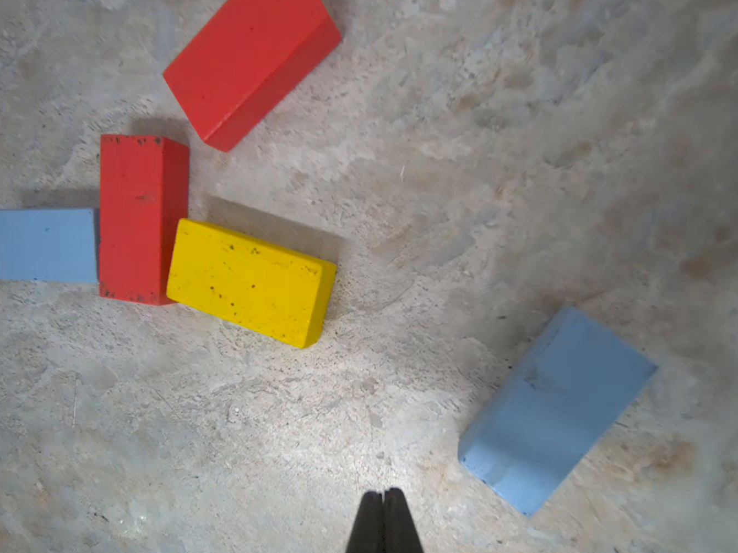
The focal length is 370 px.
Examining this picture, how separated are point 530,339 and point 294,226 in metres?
0.10

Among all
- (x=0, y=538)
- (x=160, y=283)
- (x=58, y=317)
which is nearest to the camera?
(x=160, y=283)

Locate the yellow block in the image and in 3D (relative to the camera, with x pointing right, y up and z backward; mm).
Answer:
[249, 282], at (-44, -2, -139)

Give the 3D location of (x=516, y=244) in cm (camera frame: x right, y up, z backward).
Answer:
(5.1, 1.0, -12.7)

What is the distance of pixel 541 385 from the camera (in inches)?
4.49

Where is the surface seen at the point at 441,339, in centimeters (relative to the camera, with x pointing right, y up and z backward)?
(2.7, -2.2, -13.6)

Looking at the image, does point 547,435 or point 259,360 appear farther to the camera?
point 259,360

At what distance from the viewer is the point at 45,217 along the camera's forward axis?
0.16 m

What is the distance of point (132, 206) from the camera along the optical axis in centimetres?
15.2

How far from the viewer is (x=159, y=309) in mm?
169

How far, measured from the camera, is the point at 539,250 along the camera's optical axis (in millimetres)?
126

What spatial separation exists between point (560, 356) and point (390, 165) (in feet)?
0.27

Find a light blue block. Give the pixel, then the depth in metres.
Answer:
(40, 245), 0.165 metres

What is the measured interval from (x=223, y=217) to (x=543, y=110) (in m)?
0.13

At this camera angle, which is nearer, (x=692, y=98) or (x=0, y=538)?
(x=692, y=98)

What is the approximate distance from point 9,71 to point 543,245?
0.25m

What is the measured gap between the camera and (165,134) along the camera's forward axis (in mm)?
163

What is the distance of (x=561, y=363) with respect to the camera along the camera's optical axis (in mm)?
112

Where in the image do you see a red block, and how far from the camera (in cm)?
(135,218), 15.2 cm

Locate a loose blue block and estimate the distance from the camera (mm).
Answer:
(555,407), 113 mm

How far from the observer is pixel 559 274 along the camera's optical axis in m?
0.12
